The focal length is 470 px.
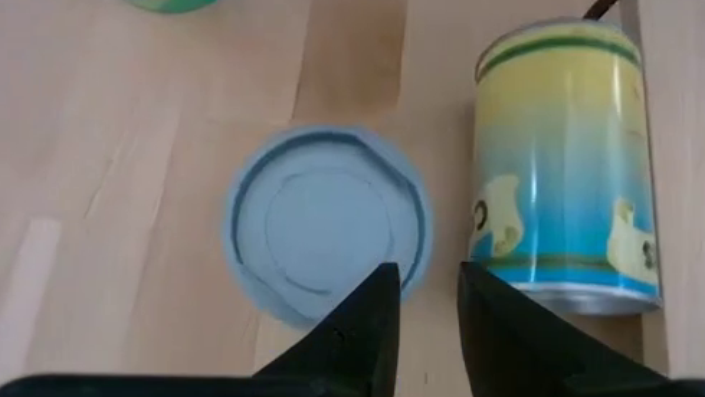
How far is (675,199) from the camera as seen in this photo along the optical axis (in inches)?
6.66

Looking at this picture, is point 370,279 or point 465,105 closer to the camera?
point 370,279

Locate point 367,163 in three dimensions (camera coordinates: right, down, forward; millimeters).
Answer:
(5, -12, 156)

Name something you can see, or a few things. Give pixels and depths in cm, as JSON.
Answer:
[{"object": "teal-yellow can", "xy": [567, 181], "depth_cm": 14.8}, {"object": "pale-blue-topped can", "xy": [328, 223], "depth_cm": 15.1}]

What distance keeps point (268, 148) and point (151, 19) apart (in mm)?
123

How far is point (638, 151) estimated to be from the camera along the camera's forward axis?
0.512 ft

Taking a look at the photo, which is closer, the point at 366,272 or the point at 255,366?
the point at 366,272

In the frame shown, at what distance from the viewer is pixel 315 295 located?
0.14 m

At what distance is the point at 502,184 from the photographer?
0.16m

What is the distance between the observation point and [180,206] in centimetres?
19.9

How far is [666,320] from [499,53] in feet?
0.37

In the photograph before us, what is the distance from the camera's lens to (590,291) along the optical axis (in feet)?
0.45

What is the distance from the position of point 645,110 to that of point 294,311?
159mm

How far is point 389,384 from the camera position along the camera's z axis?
77mm

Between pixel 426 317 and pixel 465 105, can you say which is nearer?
pixel 426 317

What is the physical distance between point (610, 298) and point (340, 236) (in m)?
0.09

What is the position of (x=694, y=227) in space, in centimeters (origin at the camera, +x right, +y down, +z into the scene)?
(12.9, 1.1, 16.6)

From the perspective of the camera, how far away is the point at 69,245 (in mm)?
190
